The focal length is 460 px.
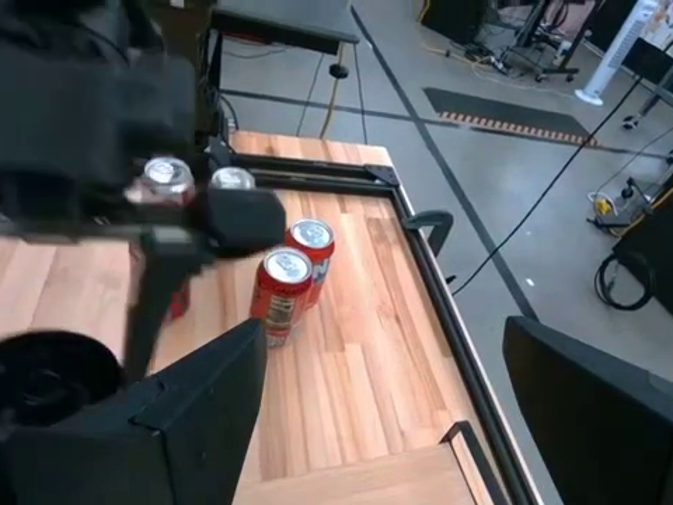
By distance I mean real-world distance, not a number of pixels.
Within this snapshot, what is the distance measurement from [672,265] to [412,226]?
6.666 ft

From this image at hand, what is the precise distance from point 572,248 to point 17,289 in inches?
100.07

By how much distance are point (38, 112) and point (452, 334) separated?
590 millimetres

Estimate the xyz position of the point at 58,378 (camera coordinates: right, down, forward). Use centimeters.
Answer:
(-10.6, 4.8, 17.4)

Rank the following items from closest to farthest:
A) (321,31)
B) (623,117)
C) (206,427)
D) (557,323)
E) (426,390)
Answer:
1. (206,427)
2. (426,390)
3. (321,31)
4. (557,323)
5. (623,117)

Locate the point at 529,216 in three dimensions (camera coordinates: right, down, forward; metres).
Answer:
(1.116, -0.206, 2.595)

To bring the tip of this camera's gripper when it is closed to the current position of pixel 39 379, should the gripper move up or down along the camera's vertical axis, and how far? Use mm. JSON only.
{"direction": "down", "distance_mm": 28}

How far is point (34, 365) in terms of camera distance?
0.175 metres

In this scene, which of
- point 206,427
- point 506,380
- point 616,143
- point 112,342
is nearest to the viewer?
point 206,427

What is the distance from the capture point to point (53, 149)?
0.142m

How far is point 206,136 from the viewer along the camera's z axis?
743mm

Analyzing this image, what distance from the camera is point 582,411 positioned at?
0.075 meters

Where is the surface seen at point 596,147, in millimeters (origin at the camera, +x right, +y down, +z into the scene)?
(2094, -839, 3583)

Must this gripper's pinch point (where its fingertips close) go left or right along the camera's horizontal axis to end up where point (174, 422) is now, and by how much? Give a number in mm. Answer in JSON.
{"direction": "left", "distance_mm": 36}

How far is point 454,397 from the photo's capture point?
0.584 meters

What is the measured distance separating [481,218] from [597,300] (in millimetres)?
704

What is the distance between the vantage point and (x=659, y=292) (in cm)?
221.9

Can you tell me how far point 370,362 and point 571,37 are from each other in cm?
529.9

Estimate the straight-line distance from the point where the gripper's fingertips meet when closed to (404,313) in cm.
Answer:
57.2

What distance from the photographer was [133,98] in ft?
0.470

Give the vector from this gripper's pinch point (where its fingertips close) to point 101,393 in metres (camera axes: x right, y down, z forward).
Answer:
(-0.103, 0.035, 0.066)

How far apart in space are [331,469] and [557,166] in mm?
3304

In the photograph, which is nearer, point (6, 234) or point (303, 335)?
point (6, 234)

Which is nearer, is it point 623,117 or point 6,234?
point 6,234

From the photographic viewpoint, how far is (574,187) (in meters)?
2.990

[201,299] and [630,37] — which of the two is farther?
[630,37]

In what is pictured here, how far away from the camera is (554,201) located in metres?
2.784
